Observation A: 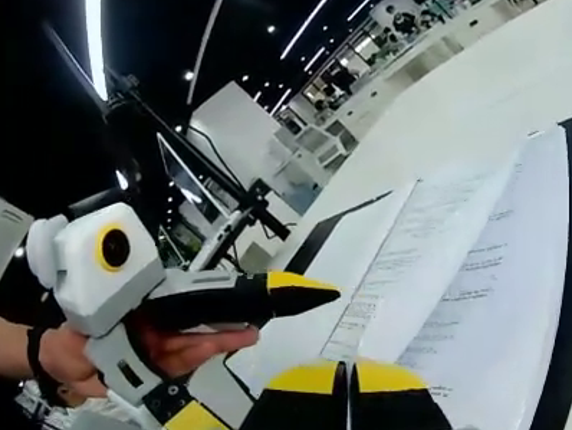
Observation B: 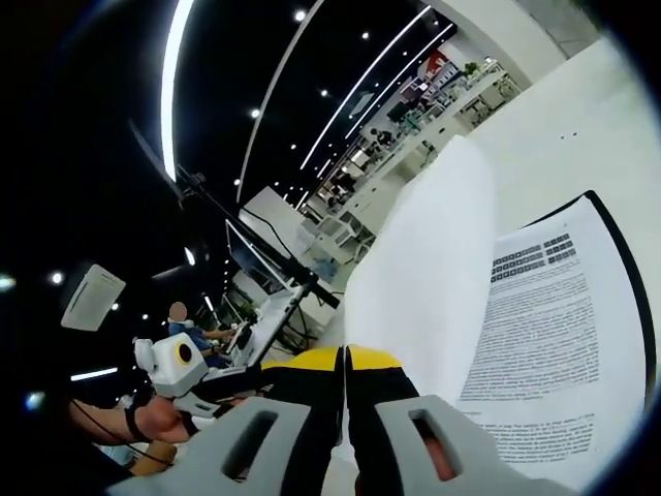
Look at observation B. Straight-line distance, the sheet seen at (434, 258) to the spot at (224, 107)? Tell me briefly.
About 125.6 inches.
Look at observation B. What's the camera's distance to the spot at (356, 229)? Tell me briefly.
It's 128.9 inches away.
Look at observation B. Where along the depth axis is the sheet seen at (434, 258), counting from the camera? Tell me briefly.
About 14.7 inches.
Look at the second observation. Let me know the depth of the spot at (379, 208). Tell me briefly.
104.8 inches.
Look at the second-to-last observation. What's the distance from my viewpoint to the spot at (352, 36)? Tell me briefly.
Maybe 194.3 inches.
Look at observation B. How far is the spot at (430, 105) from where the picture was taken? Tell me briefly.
The spot at (430, 105) sits about 128.9 inches away.
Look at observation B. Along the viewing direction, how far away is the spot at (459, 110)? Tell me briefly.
Somewhere near 60.7 inches.
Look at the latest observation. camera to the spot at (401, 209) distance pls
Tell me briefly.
32.0 inches.
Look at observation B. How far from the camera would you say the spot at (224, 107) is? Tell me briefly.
Somewhere near 85.6 inches.
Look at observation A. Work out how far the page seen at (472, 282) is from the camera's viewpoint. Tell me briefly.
That's 6.2 inches.
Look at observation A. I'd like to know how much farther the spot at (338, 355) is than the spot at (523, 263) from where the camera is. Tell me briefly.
The spot at (338, 355) sits 3.5 inches further back.
